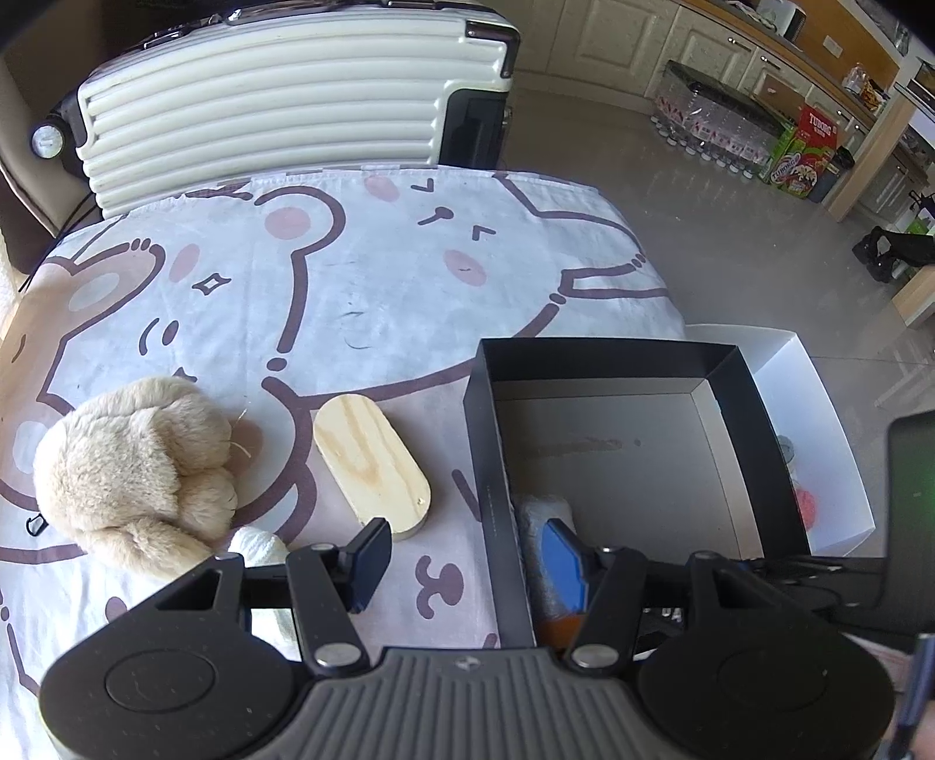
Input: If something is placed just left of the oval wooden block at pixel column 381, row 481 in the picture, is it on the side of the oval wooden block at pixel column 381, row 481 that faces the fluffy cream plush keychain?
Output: Yes
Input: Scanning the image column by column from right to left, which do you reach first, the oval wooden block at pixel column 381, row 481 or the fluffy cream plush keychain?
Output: The oval wooden block
